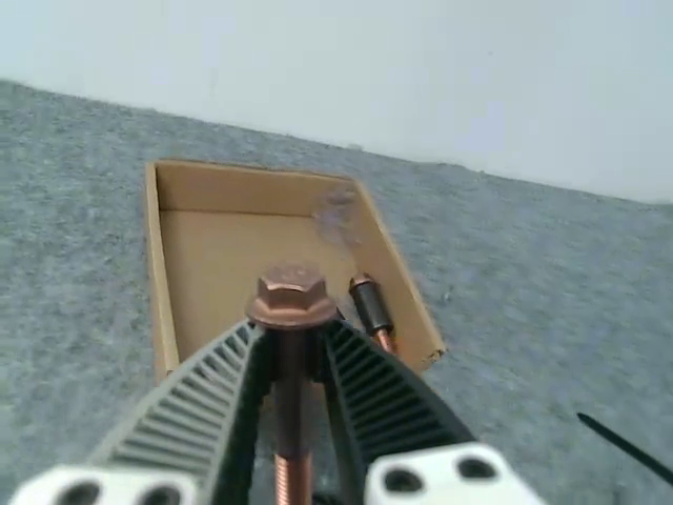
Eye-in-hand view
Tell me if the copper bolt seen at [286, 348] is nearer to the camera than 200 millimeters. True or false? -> true
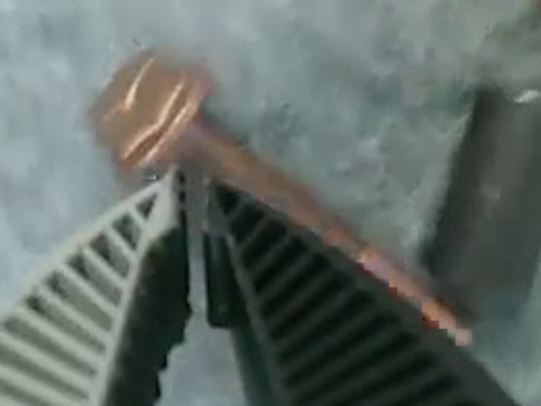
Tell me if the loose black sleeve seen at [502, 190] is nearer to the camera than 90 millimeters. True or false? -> false
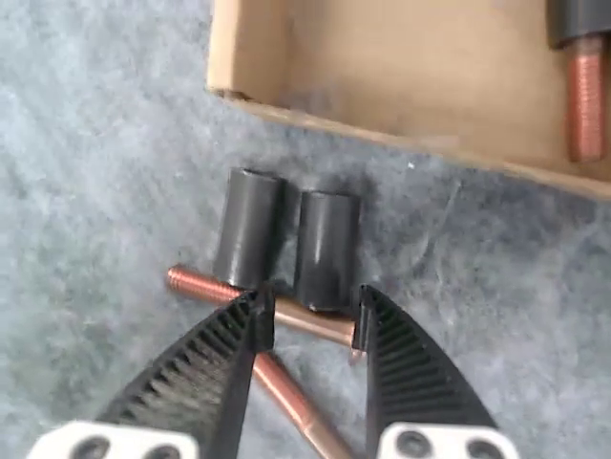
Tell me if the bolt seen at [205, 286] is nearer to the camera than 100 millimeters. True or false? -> false
